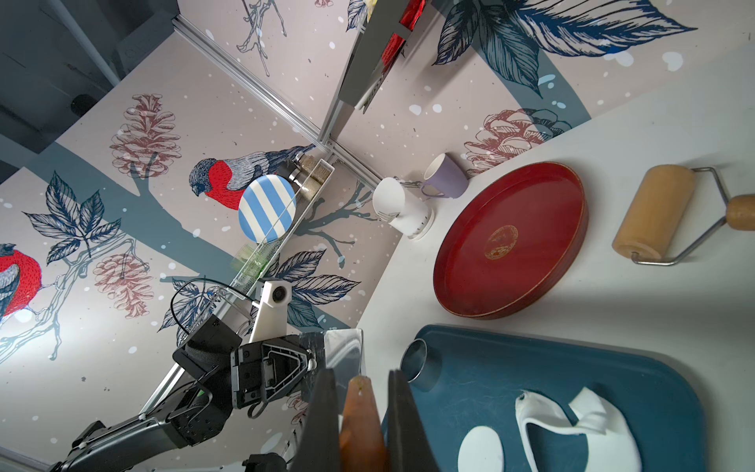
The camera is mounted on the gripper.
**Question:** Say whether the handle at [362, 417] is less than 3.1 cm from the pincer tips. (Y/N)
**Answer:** Y

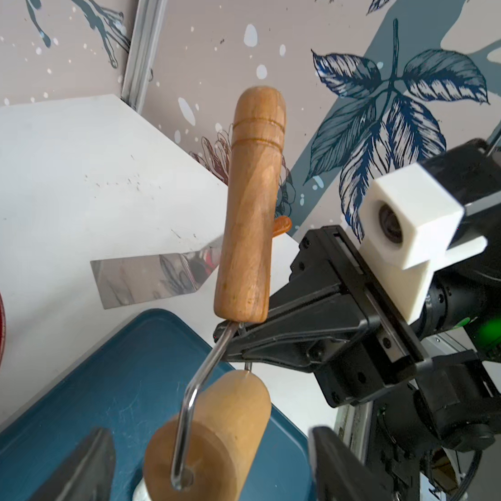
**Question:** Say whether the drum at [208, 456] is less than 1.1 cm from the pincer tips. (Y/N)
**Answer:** N

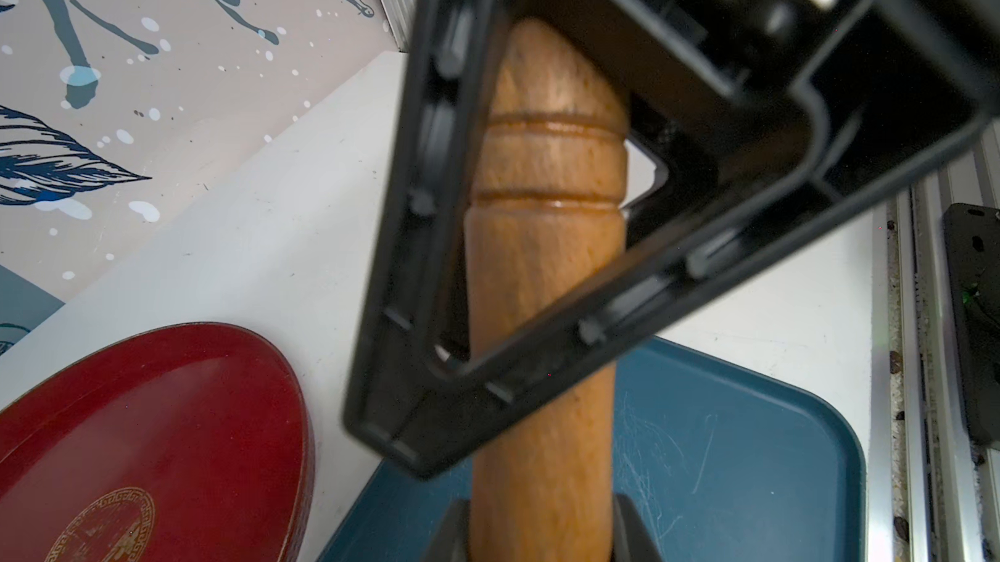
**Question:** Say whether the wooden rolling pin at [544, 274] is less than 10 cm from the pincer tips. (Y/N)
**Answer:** Y

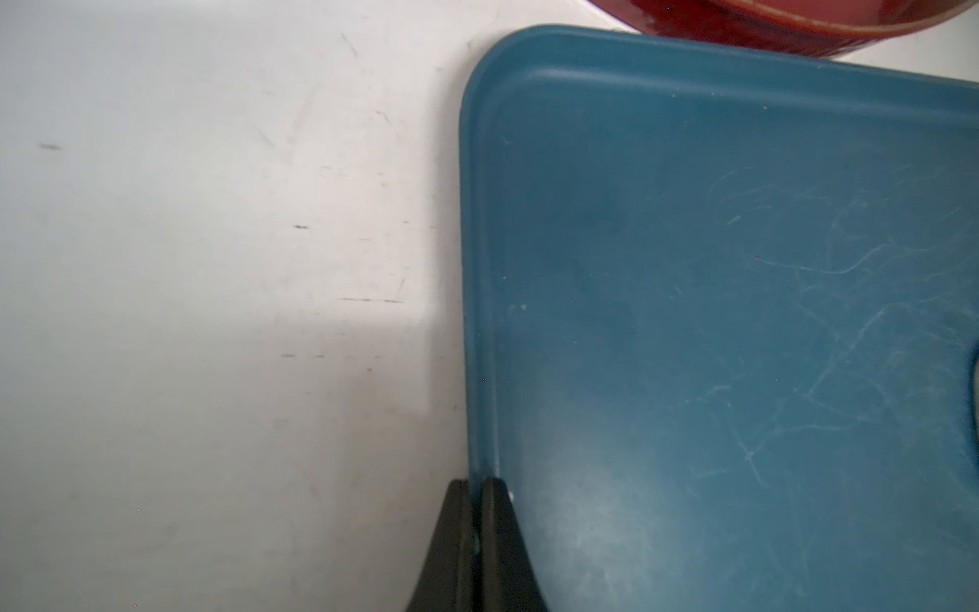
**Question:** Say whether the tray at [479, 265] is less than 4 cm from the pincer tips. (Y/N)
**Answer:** N

